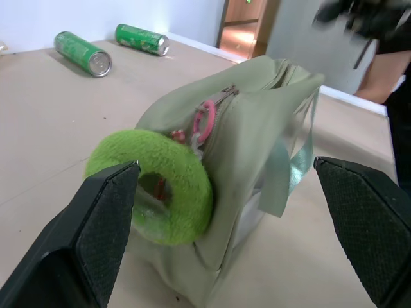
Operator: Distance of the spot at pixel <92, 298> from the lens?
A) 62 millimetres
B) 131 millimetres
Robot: A)
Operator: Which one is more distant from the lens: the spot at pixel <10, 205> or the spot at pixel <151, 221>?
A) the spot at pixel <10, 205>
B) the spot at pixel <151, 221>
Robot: A)
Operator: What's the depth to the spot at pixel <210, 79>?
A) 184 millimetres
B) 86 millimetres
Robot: A)
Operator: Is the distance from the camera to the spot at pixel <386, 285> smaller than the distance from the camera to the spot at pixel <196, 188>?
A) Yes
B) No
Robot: A)
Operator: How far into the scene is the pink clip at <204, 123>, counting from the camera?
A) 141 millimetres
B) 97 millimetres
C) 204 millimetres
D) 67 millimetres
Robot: A)
